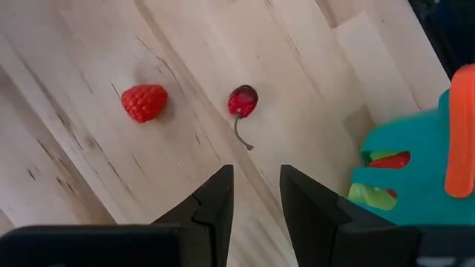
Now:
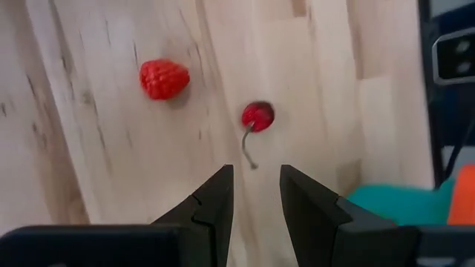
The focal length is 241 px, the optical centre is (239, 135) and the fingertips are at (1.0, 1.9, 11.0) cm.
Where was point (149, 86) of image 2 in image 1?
[132, 113]
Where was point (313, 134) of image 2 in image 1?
[304, 97]
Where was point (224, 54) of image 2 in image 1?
[191, 59]
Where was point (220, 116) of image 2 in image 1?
[209, 114]
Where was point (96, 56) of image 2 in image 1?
[84, 105]
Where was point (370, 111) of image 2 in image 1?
[358, 53]
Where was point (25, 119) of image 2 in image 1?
[50, 177]
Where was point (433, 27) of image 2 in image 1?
out of view
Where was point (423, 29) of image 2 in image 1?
out of view
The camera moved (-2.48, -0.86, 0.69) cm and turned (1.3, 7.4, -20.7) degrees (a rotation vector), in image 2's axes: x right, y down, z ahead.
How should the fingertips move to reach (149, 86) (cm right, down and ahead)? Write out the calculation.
Same point in image 1: (132, 113)
Lens distortion: small
With the camera's turn undone = (132, 113) rotated by (-1.3, -7.4, 20.7) degrees = (109, 73)
Parallax in x = 109 - 149 = -40 px
Pixels from centre = 109 - 239 = -130 px
Depth = (focal length × move right - pixels from centre × move ahead) / parallax = (241 × (-2.48) - (-130) × 0.69) / (-40) = (-597.68 - (-89.7)) / (-40) = -507.98 / (-40) = 12.7 cm
Right of the camera = (x - centre x) × depth / focal length = (149 - 239) × 12.7 / 241 = -4.7 cm
Down from the camera = (y - centre y) × depth / focal length = (86 - 135) × 12.7 / 241 = -2.6 cm
Offset = (right, down, depth) - fingertips = (-4.7, -2.6, 12.7) - (1.0, 1.9, 11.0) = (-5.7, -4.5, 1.7) cm
Between the fingers? no
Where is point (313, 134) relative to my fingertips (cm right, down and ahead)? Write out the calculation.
Same point in image 1: (304, 97)
Lens distortion: small
With the camera's turn undone = (304, 97) rotated by (-1.3, -7.4, 20.7) degrees = (280, 123)
Parallax in x = 280 - 313 = -33 px
Pixels from centre = 280 - 239 = 41 px
Depth = (focal length × move right - pixels from centre × move ahead) / parallax = (241 × (-2.48) - 41 × 0.69) / (-33) = (-597.68 - 28.29) / (-33) = -625.97 / (-33) = 19.0 cm
Right of the camera = (x - centre x) × depth / focal length = (313 - 239) × 19.0 / 241 = 5.8 cm
Down from the camera = (y - centre y) × depth / focal length = (134 - 135) × 19.0 / 241 = -0.1 cm
Offset = (right, down, depth) - fingertips = (5.8, -0.1, 19.0) - (1.0, 1.9, 11.0) = (4.8, -2.0, 8.0) cm
Between the fingers? no
